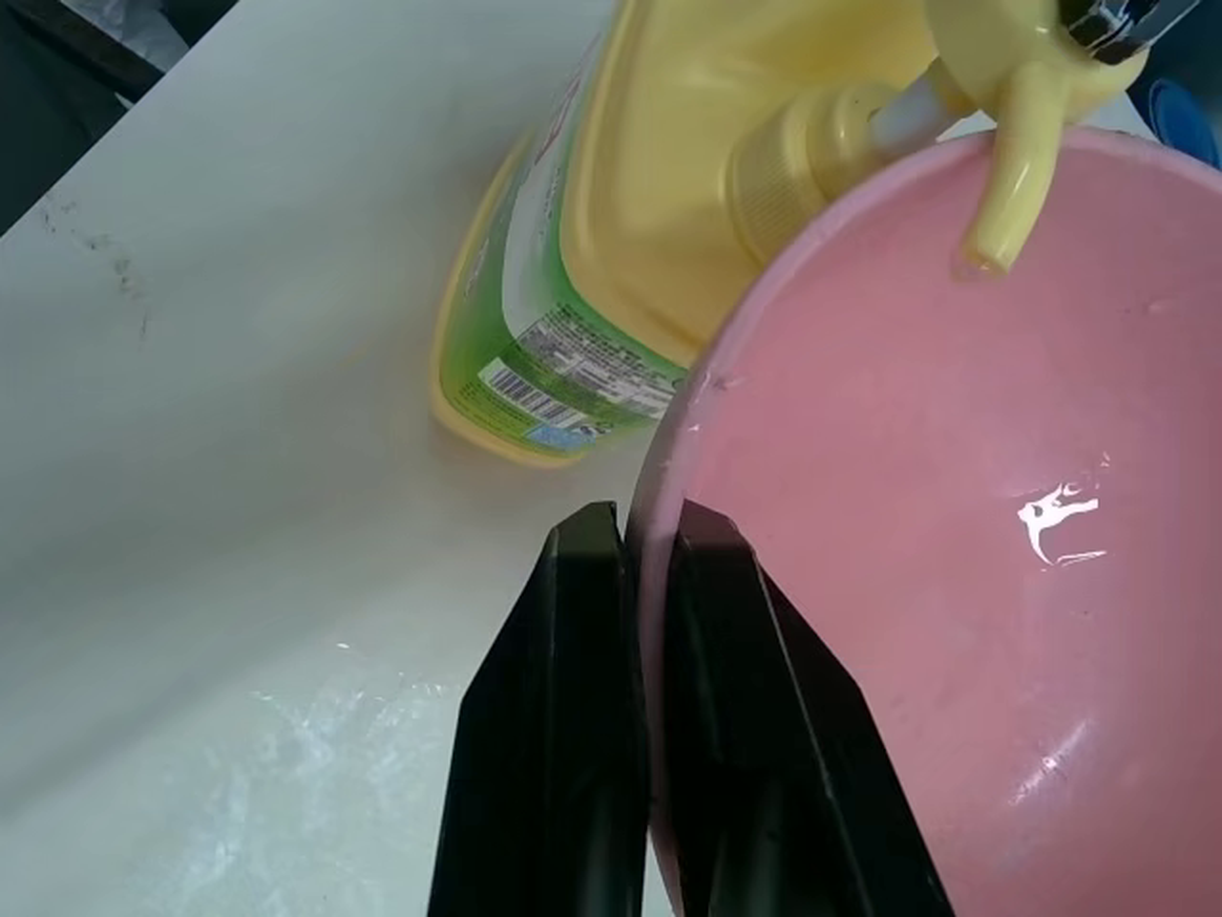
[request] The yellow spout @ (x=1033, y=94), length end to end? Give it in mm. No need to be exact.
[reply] approximately 23 mm
